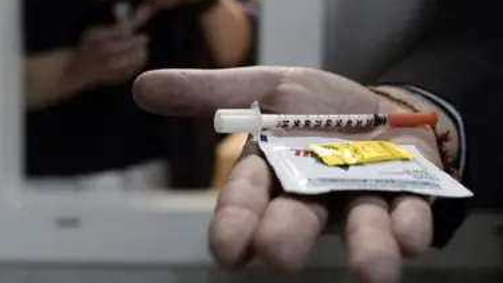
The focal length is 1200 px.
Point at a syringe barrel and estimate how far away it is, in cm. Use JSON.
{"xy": [320, 121], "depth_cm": 64.5}
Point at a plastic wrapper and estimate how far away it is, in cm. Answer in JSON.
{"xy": [355, 175], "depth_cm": 58.9}
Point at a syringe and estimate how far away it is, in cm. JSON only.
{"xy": [312, 121], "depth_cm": 64.4}
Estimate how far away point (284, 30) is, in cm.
89.7
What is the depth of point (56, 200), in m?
0.966
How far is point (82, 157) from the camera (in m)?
0.925
